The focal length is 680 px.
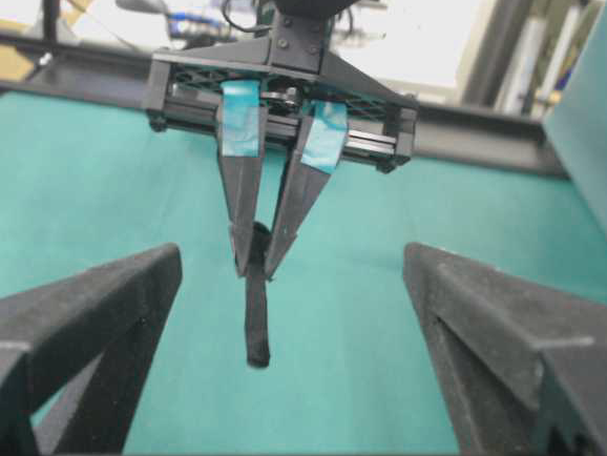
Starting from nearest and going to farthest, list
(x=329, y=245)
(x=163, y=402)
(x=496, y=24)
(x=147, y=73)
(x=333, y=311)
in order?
(x=163, y=402) → (x=333, y=311) → (x=329, y=245) → (x=147, y=73) → (x=496, y=24)

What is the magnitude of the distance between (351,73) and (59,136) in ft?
1.665

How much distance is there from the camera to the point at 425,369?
0.517 meters

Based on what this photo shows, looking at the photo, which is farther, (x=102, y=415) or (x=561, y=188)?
(x=561, y=188)

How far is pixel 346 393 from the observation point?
0.479 m

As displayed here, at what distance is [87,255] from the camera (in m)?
0.559

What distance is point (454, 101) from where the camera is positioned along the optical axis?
1337mm

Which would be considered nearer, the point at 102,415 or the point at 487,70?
the point at 102,415

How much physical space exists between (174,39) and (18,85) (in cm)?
50.4

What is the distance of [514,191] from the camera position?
2.724 ft

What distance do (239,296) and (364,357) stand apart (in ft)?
0.368

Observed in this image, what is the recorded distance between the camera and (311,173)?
30.9 centimetres

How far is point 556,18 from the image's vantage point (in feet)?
9.938

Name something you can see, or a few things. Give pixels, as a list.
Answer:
- Velcro (255,319)

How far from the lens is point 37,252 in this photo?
1.801 ft

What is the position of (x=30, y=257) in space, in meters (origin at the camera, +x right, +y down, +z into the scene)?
(-0.218, 0.024, 0.542)

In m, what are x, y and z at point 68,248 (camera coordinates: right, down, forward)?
(-0.194, 0.017, 0.563)

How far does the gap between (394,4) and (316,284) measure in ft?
4.540
